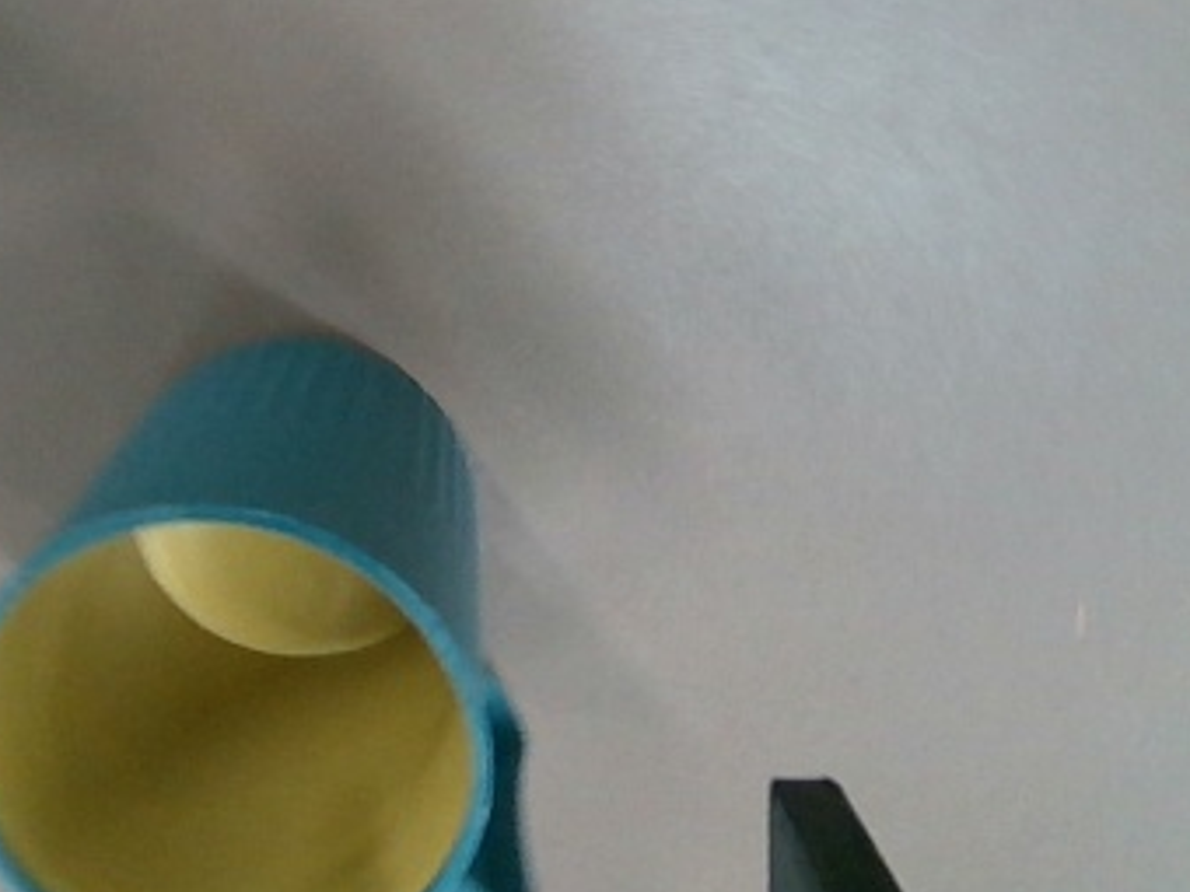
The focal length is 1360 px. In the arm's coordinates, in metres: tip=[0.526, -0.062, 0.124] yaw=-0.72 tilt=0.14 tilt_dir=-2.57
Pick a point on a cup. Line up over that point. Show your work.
Cup: at (236, 736)
Spot straight below the gripper: (424, 456)
Error right in the picture ≈ -0.035 m
Error up in the picture ≈ -0.045 m
Picture right, in the arm's axes = (cos(yaw), sin(yaw)) = (cos(-0.72), sin(-0.72)) = (0.752, -0.659)
Picture up, in the arm's axes = (-sin(yaw), cos(yaw)) = (0.659, 0.752)
Move = error right × picture right + error up × picture up = -0.035 × (0.752, -0.659) + (-0.045) × (0.659, 0.752) = (-0.056, -0.011) m
Target = tip + move = (0.526, -0.062) + (-0.056, -0.011) = (0.470, -0.073) m
Length of the move = √((-0.056)² + (-0.011)²) = 0.057 m
Lined up before moving (within 0.02 m)? 0.057 ≥ 0.02, so no
